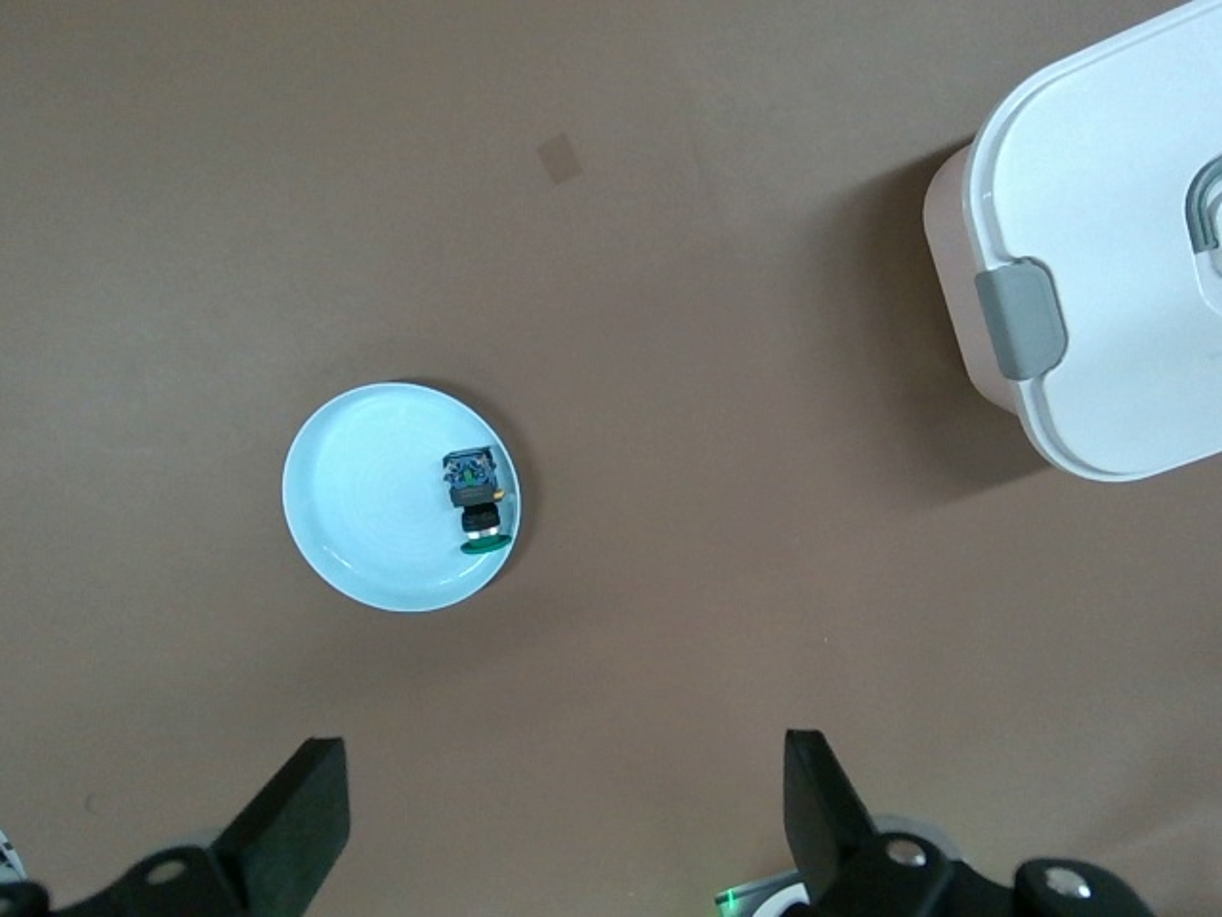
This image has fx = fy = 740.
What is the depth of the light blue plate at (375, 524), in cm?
59.6
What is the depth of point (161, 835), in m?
0.668
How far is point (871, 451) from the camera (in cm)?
58.0
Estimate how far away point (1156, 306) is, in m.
0.404
